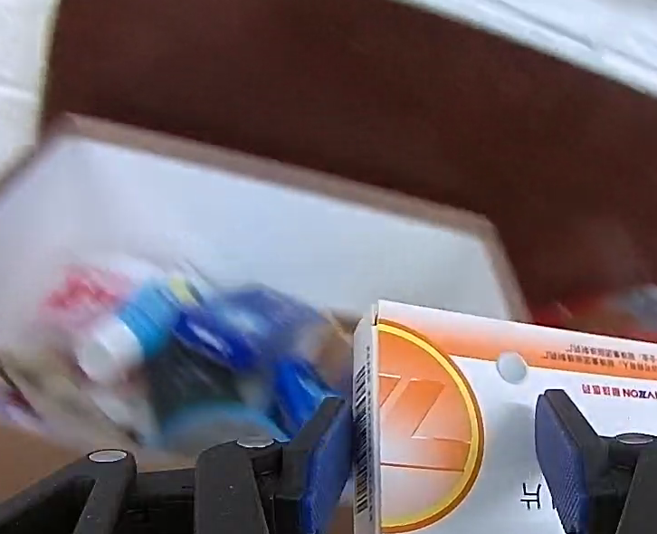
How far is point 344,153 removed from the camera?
0.454 metres

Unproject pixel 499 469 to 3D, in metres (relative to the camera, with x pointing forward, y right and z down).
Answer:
(0.144, 0.038, 0.046)

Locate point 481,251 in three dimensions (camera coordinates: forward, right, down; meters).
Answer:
(0.443, 0.102, -0.010)

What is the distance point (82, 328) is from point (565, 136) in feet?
1.113

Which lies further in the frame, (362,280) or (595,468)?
(362,280)

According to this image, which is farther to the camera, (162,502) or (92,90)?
(92,90)

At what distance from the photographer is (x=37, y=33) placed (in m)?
0.433

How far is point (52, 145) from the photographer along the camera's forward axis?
400 mm

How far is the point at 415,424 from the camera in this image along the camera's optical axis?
0.477ft

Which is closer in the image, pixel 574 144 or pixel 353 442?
pixel 353 442

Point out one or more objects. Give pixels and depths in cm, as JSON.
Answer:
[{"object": "brown headboard", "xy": [593, 109], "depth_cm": 43.2}]

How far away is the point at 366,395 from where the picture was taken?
5.88 inches

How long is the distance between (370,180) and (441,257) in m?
0.072

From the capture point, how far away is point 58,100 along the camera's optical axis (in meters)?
0.442

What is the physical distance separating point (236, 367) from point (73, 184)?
177 millimetres

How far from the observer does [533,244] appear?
48.1cm

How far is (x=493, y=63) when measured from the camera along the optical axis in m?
0.422
